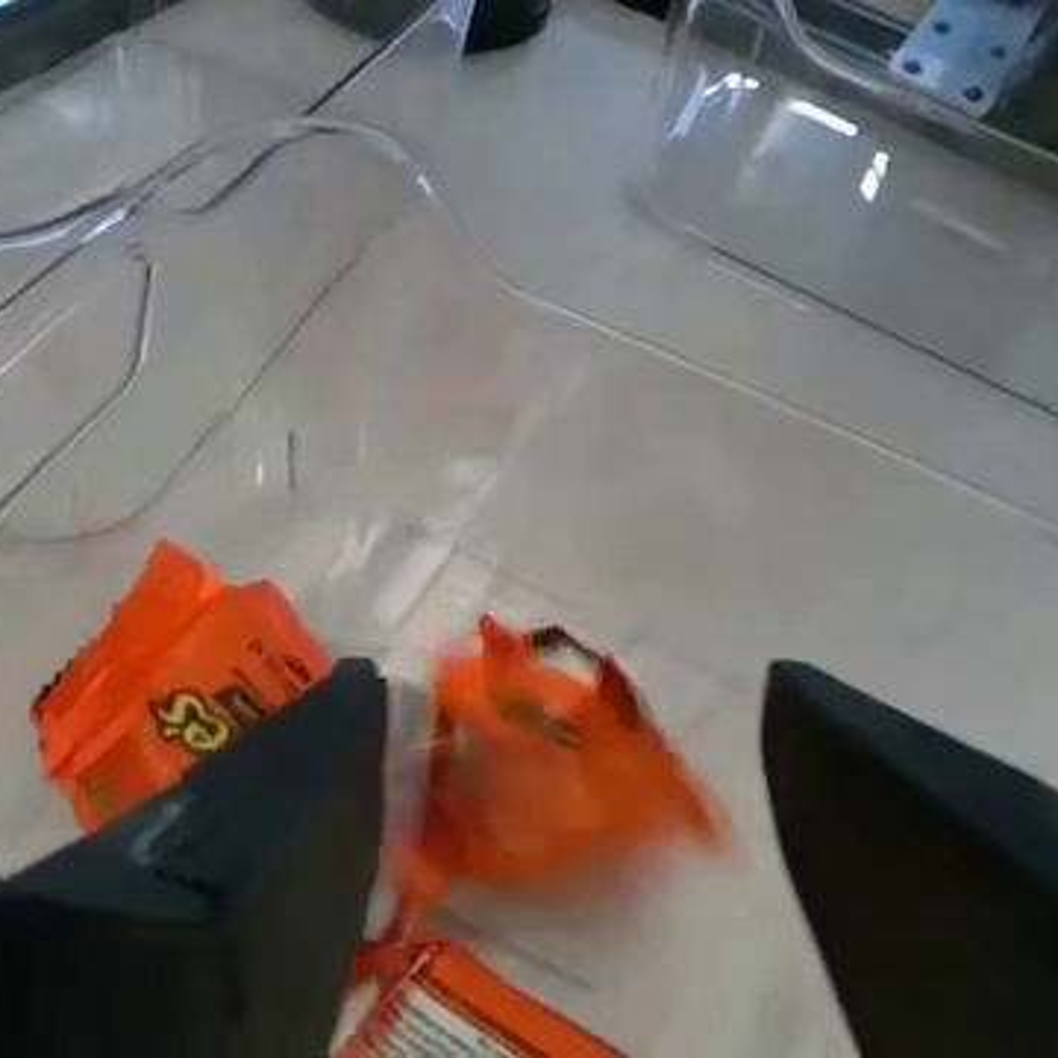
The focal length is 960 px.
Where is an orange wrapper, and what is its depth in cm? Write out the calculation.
Position in the image: (204, 656)
Opposite edges: (42, 749), (274, 588)
Apparent span = √((274 − 42)² + (749 − 588)²) = 282 px
Actual span ≈ 5.4 cm
Depth = focal length × actual span / apparent span = 960 × 5.4 / 282 = 18.4 cm
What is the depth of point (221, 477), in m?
0.27
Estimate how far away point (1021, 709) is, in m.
0.27
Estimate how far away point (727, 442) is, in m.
0.31
